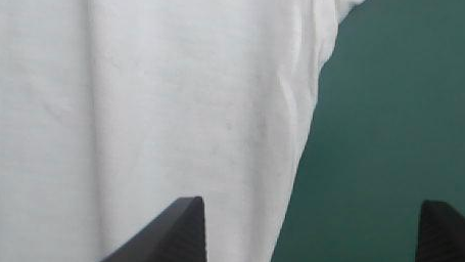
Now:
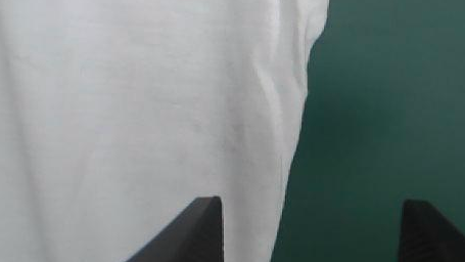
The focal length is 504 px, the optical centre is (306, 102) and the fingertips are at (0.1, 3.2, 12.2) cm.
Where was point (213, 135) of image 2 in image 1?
[240, 132]
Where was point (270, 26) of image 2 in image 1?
[293, 48]
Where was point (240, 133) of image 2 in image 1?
[263, 131]
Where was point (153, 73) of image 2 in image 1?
[199, 80]
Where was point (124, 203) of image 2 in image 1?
[165, 183]
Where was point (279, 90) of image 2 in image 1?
[296, 97]
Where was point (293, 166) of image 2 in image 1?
[301, 162]
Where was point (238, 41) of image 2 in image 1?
[267, 59]
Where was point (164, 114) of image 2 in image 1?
[204, 113]
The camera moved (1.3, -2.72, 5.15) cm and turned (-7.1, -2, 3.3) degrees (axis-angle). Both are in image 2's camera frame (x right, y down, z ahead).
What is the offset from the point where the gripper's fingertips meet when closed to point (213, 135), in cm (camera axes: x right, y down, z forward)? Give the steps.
Match in image 1: (240, 132)
Lens distortion: small
Corrected for the turn = (240, 132) rotated by (7.1, 2, -3.3) degrees = (258, 73)
Disparity in y = 73 - 135 = -62 px
Pixels from centre = 73 - 102 = -29 px
Depth = (focal length * move down - pixels from centre * move ahead) / disparity = (504 * (-2.72) - (-29) * 5.15) / (-62) = (-1370.88 - (-149.35)) / (-62) = -1221.53 / (-62) = 19.7 cm
Right of the camera = (x - centre x) * depth / focal length = (213 - 306) * 19.7 / 504 = -3.6 cm
Down from the camera = (y - centre y) * depth / focal length = (135 - 102) * 19.7 / 504 = 1.3 cm
Offset = (right, down, depth) - fingertips = (-3.6, 1.3, 19.7) - (0.1, 3.2, 12.2) = (-3.7, -1.9, 7.5) cm
Between the fingers? no
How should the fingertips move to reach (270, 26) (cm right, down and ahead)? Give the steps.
Match in image 1: (293, 48)
Lens distortion: small
Corrected for the turn = (293, 48) rotated by (7.1, 2, -3.3) degrees = (306, -16)
Disparity in y = -16 - 26 = -42 px
Pixels from centre = -16 - 102 = -118 px
Depth = (focal length * move down - pixels from centre * move ahead) / disparity = (504 * (-2.72) - (-118) * 5.15) / (-42) = (-1370.88 - (-607.7)) / (-42) = -763.18 / (-42) = 18.2 cm
Right of the camera = (x - centre x) * depth / focal length = (270 - 306) * 18.2 / 504 = -1.3 cm
Down from the camera = (y - centre y) * depth / focal length = (26 - 102) * 18.2 / 504 = -2.7 cm
Offset = (right, down, depth) - fingertips = (-1.3, -2.7, 18.2) - (0.1, 3.2, 12.2) = (-1.4, -5.9, 6.0) cm
Between the fingers? no
